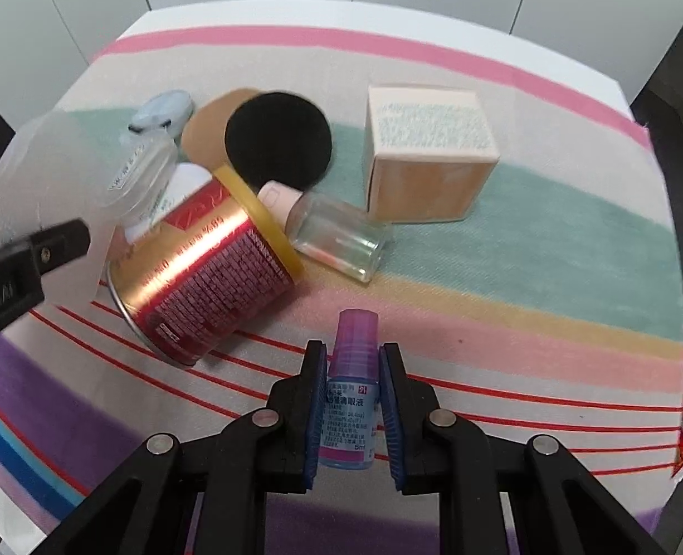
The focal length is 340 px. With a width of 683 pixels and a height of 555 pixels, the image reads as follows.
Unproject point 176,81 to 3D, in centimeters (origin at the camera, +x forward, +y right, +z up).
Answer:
(21.1, -12.9, 15.0)

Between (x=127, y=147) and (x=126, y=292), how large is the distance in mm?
129

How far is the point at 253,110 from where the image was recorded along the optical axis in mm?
153

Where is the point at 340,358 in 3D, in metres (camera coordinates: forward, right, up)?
(0.116, 0.000, -0.028)

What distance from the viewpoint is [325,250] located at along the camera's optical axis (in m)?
0.150

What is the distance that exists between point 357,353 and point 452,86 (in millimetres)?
192

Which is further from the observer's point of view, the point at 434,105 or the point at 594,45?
the point at 594,45

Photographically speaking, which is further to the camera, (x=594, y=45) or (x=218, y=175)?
(x=594, y=45)

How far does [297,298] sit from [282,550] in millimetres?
119

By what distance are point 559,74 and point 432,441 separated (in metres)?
0.305

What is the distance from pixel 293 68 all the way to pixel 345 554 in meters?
0.288

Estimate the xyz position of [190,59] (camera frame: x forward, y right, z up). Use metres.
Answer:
(0.221, -0.126, 0.178)

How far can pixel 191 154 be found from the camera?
0.170 meters

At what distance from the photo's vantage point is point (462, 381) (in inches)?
5.53

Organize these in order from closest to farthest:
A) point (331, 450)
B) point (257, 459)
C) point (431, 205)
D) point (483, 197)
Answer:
point (257, 459) < point (331, 450) < point (431, 205) < point (483, 197)

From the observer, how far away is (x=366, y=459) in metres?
0.106

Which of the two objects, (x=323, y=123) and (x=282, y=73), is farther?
(x=282, y=73)

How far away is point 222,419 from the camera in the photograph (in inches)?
5.38

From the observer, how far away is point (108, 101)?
210 millimetres

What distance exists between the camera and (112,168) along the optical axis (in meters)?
0.185

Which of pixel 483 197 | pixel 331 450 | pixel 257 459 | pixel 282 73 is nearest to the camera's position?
pixel 257 459

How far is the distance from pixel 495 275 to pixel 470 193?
0.142 feet

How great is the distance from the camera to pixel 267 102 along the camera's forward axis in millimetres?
154
